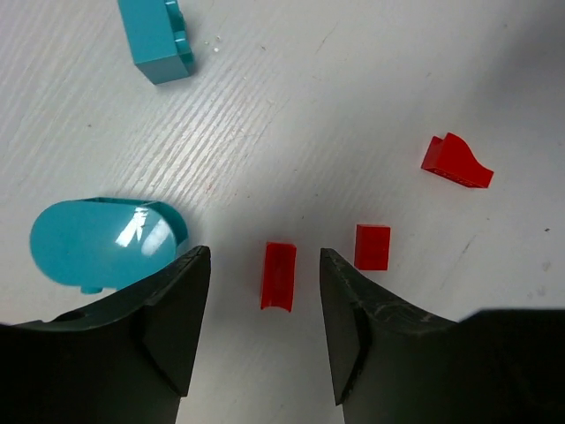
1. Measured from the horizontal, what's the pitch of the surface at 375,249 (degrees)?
approx. 5°
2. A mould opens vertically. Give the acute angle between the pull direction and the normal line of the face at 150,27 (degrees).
approx. 1°
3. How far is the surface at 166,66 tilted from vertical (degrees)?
approx. 1°
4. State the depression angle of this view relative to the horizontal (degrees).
approx. 82°
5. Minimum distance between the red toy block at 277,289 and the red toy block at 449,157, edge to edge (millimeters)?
approx. 81 millimeters
